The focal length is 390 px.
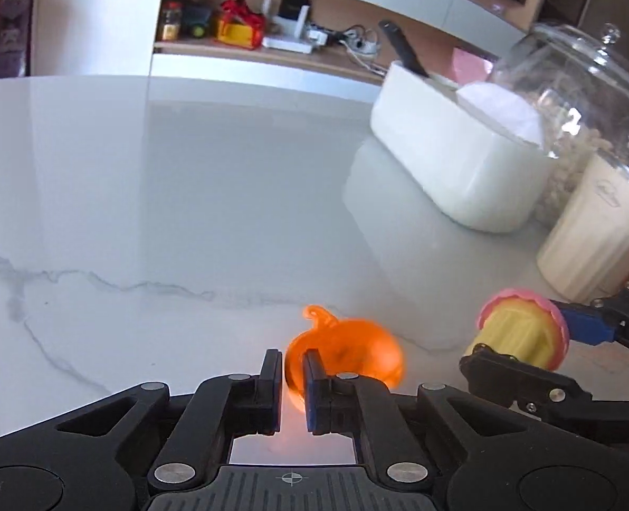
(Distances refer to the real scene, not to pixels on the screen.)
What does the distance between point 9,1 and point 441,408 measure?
149.8 centimetres

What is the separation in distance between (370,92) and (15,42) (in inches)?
51.34

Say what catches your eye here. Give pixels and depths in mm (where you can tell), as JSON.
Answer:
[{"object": "glass jar", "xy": [580, 94]}, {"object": "white marble tabletop", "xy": [131, 210]}, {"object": "cream tumbler", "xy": [606, 226], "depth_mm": 288}, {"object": "white box", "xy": [453, 158], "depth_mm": 351}, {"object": "translucent orange pumpkin toy", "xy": [350, 353], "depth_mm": 156}]

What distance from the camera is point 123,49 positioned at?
1.021 meters

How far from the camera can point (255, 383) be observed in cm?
10.1

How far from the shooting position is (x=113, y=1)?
899 mm

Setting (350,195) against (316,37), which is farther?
(316,37)

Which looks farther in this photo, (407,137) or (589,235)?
(407,137)

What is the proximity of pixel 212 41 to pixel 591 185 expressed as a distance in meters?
1.276

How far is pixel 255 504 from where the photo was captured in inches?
2.06

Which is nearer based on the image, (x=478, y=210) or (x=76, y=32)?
(x=478, y=210)

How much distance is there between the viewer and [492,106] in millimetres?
316

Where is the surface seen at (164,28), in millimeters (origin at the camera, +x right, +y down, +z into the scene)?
(-485, -754, 1074)

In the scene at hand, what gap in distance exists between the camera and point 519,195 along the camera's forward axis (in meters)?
0.334

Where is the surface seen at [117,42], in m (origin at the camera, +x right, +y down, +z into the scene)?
(-0.611, -0.681, 0.998)

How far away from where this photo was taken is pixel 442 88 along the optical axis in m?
0.373

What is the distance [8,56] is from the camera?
88.7 centimetres

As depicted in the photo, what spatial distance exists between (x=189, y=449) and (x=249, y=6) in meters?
1.540
